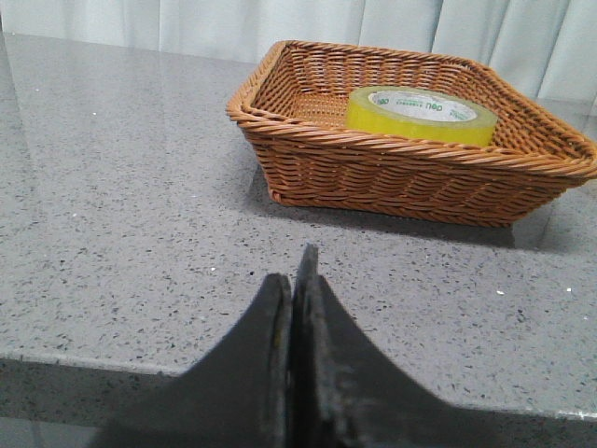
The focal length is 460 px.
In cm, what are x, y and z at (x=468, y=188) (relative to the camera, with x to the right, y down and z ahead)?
(10.5, -0.9, 28.5)

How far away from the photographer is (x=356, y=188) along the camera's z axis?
0.980 ft

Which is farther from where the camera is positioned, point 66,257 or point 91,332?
point 66,257

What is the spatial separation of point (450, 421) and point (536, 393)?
17.0 centimetres

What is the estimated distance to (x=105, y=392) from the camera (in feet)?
0.613

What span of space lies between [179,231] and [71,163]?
129mm

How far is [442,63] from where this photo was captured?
555 mm

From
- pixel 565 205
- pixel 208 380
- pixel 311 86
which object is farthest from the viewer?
pixel 311 86

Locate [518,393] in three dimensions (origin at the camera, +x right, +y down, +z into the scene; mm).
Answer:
(92, 80, 193)

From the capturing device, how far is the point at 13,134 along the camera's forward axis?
1.257 feet

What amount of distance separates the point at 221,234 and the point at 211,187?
66 mm

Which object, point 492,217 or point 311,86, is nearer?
point 492,217

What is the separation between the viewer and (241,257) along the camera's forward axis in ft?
0.852

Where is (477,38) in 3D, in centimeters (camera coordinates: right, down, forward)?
(27.6, -25.5, 71.5)

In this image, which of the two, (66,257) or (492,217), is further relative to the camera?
(492,217)

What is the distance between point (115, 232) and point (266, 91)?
17.8 cm

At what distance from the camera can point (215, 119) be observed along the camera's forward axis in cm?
47.3

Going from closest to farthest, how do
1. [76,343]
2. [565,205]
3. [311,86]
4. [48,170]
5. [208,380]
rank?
[208,380] → [76,343] → [48,170] → [565,205] → [311,86]

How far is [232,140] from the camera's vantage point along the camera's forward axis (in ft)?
1.396

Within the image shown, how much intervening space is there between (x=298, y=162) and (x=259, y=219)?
46 mm

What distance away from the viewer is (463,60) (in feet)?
1.800

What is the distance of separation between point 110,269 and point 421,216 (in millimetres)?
200

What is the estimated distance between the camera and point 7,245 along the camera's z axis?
0.248 meters
